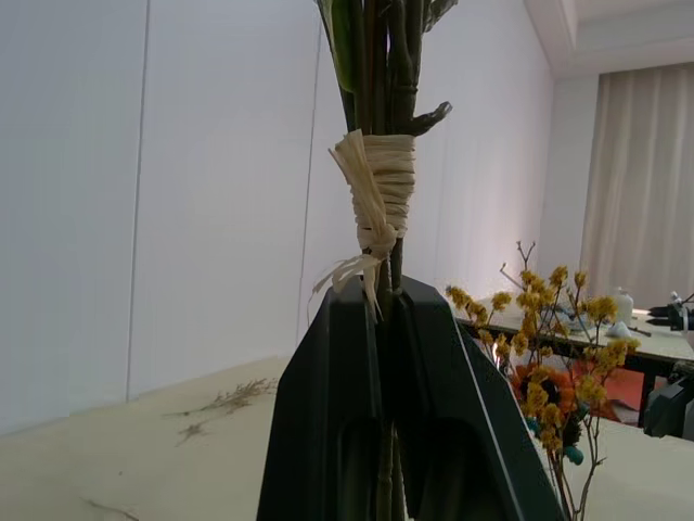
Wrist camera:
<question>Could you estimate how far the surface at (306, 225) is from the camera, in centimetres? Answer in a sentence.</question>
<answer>The depth of the surface at (306, 225) is 84.7cm.</answer>
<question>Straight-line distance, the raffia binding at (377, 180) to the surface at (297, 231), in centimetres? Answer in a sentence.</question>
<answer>A straight line from the raffia binding at (377, 180) to the surface at (297, 231) would be 74.8cm long.</answer>
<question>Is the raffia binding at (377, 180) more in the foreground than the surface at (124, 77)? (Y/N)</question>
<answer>Y</answer>
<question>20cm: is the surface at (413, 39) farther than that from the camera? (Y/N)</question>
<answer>N</answer>
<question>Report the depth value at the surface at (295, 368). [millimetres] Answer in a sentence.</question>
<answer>In camera coordinates, the surface at (295, 368) has a depth of 68mm.</answer>
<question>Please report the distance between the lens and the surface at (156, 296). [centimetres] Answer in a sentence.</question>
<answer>From the viewpoint of this photo, the surface at (156, 296) is 59.7cm away.</answer>
